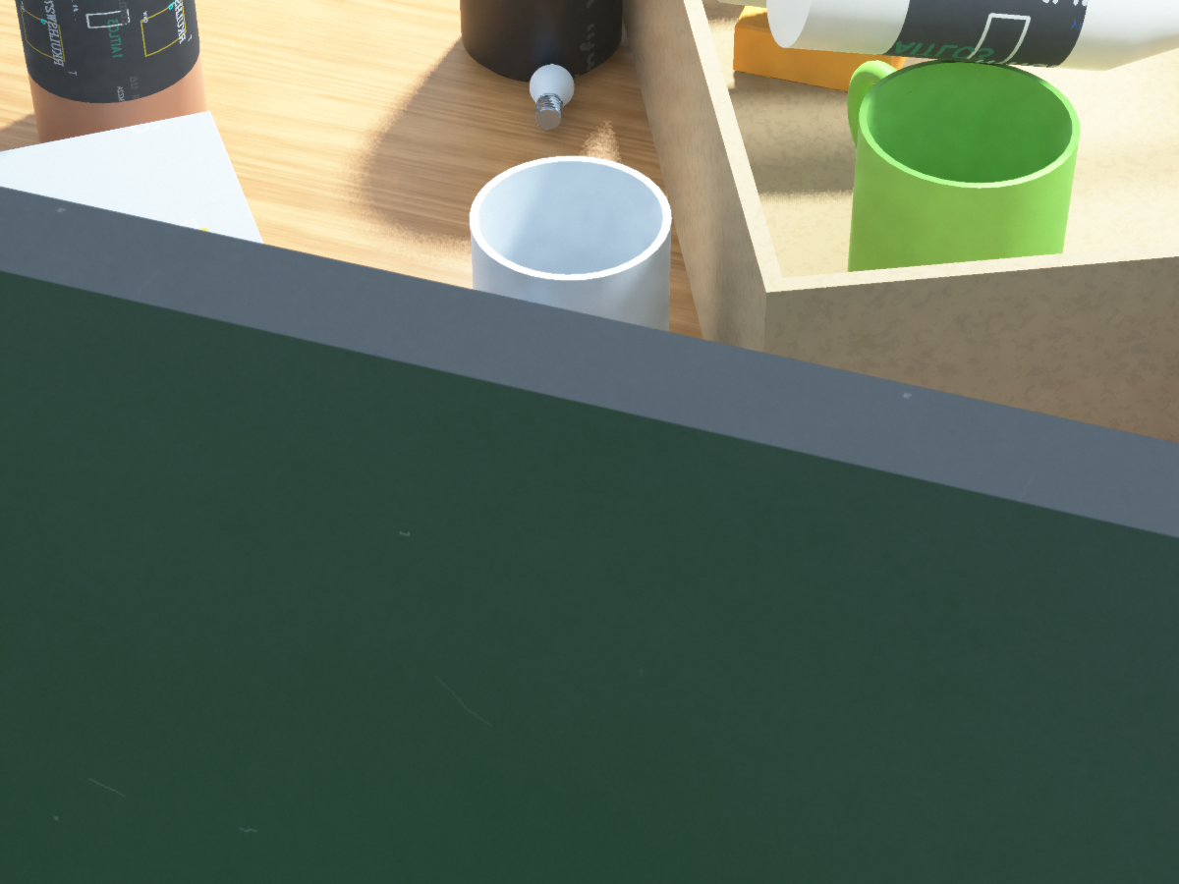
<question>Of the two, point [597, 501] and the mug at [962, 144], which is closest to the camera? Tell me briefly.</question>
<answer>Point [597, 501] is closest.</answer>
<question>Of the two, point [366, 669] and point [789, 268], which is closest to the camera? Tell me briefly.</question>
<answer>Point [366, 669] is closest.</answer>
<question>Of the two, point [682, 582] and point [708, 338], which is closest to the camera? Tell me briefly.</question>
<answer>Point [682, 582] is closest.</answer>
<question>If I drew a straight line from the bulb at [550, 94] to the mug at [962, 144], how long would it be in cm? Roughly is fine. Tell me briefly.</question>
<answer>Around 19 centimeters, point to point.</answer>
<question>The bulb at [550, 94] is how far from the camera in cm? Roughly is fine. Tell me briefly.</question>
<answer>Maybe 121 centimeters.</answer>
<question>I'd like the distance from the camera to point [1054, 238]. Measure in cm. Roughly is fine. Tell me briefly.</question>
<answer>Roughly 109 centimeters.</answer>
